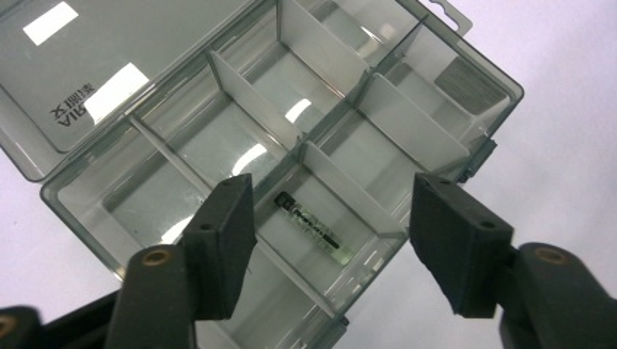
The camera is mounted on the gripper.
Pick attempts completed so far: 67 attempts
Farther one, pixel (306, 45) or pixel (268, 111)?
Of the two, pixel (306, 45) and pixel (268, 111), the farther is pixel (306, 45).

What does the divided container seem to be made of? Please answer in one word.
Plastic

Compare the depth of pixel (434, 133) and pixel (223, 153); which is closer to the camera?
Checking pixel (434, 133) against pixel (223, 153), the one with less depth is pixel (434, 133).

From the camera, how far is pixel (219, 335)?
From the lens, pixel (219, 335) is about 0.163 m away.

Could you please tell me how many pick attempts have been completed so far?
So far, 67 pick attempts have been completed.

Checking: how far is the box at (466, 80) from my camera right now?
From where the picture was taken, the box at (466, 80) is about 0.178 m away.

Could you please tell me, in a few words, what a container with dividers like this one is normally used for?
Sorting and storing small items

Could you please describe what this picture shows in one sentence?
A gripper's two dark fingers are positioned over an open, clear grey compartment box that holds a small transparent vial with a black cap, all on a pale surface.

